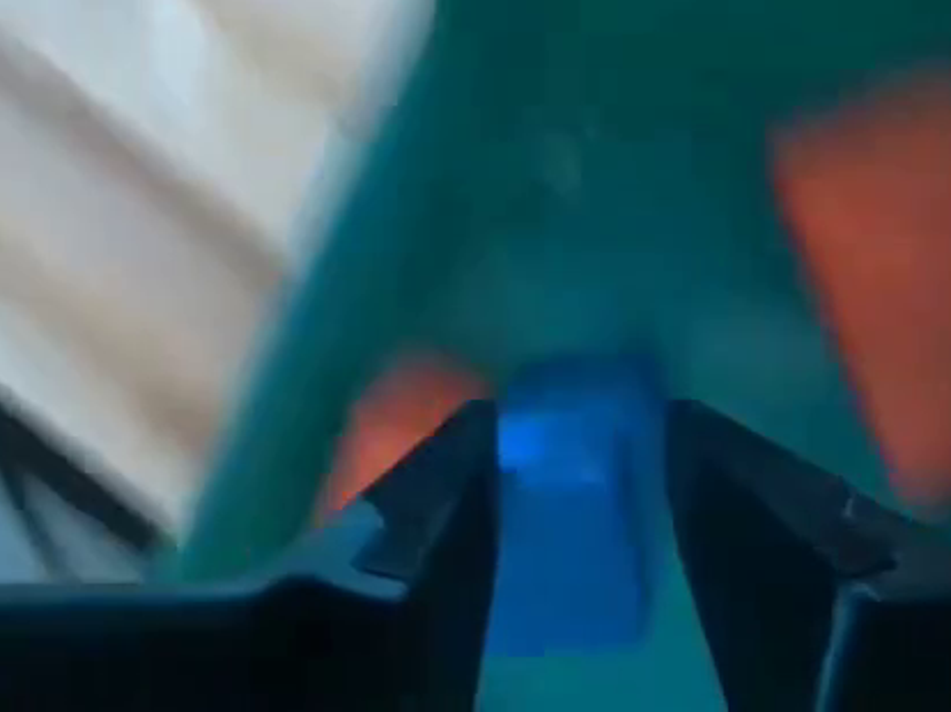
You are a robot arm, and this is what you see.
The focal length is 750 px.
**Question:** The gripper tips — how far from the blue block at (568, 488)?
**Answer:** 1.0 cm

